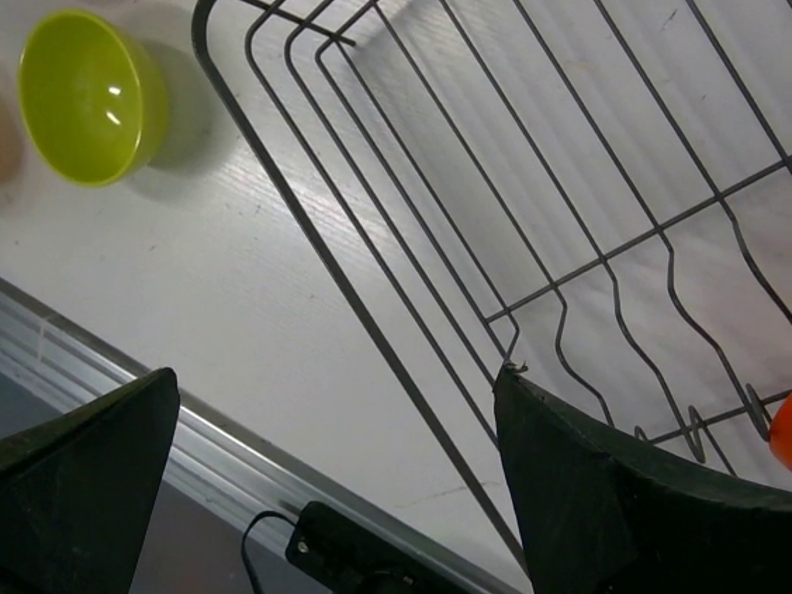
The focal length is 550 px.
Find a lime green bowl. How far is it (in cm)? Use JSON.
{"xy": [93, 90], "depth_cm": 39.8}
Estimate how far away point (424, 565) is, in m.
0.432
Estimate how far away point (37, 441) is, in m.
0.094
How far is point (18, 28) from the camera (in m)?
0.437
